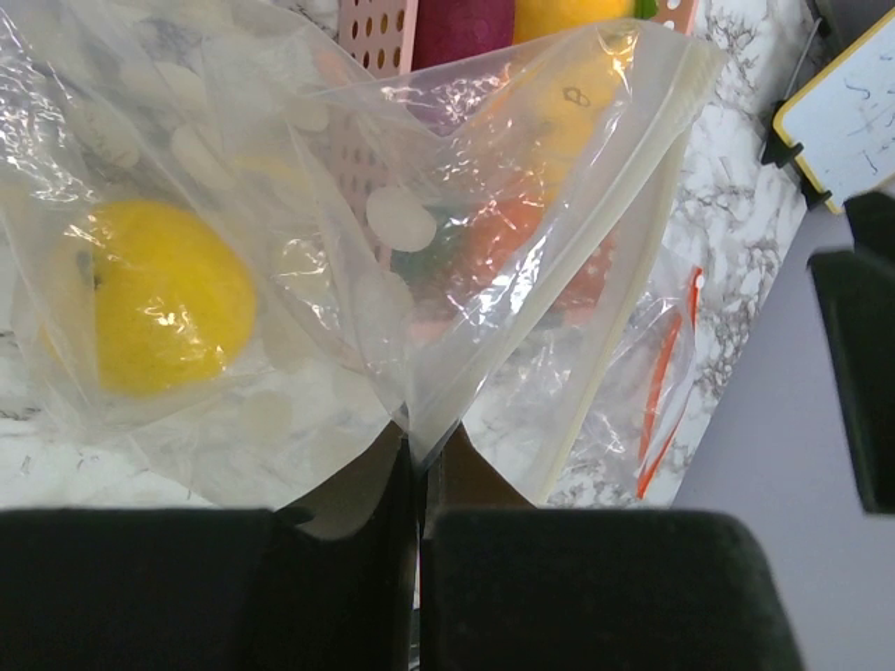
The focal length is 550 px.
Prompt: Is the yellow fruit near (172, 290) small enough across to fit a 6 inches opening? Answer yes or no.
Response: Yes.

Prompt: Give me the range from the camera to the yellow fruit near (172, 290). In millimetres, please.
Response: 231 millimetres.

